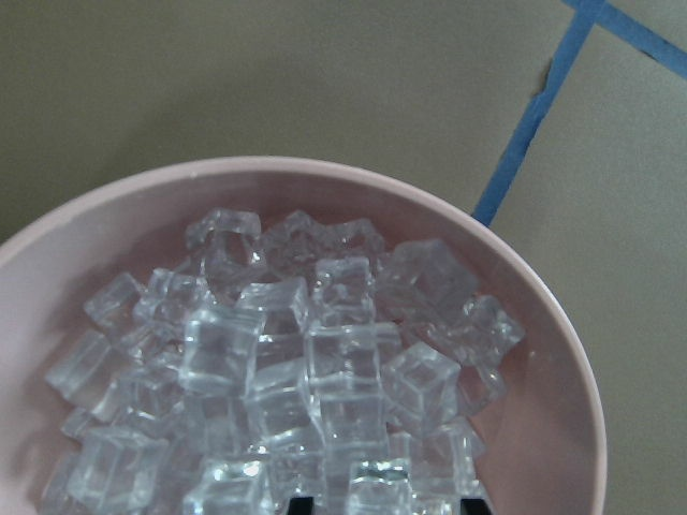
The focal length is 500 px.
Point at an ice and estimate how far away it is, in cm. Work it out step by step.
Location: (115, 471)
Edges: (78, 462), (153, 483)
Size in the image = √((153 − 78)² + (483 − 462)²) = 78 px
Actual size ≈ 2.6 cm
Depth = focal length × actual size ÷ size in the image = 500 × 2.6 ÷ 78 = 16.7 cm
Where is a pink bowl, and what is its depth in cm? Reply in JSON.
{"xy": [542, 466], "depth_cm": 17.1}
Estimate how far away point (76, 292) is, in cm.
16.8
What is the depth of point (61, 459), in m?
0.187
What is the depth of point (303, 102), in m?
0.215
